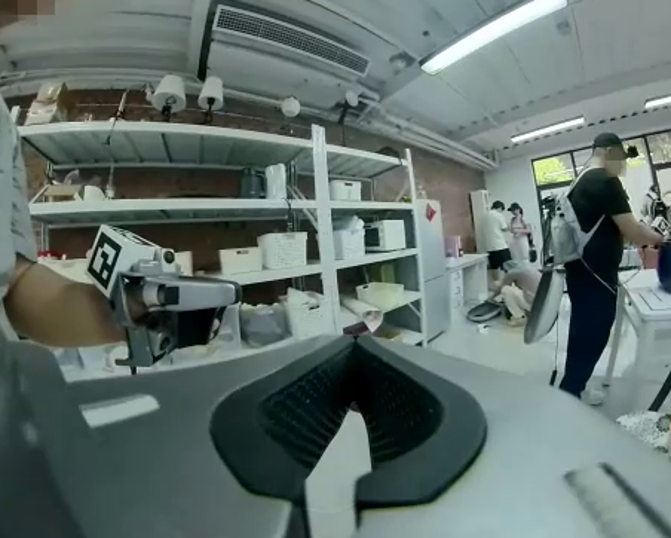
> Please compare pixel (294, 36) and pixel (374, 272) and say which is nearer to the camera.
Pixel (294, 36) is nearer the lens.
> How far back from the lens is pixel (376, 140) in m?
The depth is 2.55 metres.
> What distance separates pixel (498, 318) from the camera in m?
Estimated at 2.37 metres.
> Tell me which of pixel (496, 229) and pixel (159, 174) is more distant from the lens.
Probably pixel (496, 229).
> How far apart are pixel (376, 140) and pixel (496, 229) in real space, point to point in m?
About 2.43 metres, straight-line.
> How far away from the viewer does pixel (538, 193) sit in m?
That's 3.53 metres.
